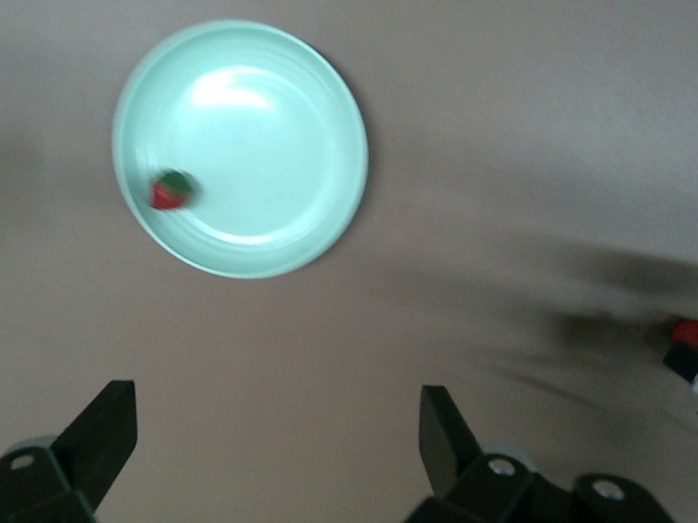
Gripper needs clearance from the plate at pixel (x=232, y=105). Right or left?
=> right
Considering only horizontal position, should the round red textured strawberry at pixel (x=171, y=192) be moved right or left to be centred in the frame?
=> right
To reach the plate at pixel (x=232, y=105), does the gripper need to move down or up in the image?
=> up
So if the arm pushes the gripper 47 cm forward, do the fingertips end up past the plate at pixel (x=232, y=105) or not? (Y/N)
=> Y
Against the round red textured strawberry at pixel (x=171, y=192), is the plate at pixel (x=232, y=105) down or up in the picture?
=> up
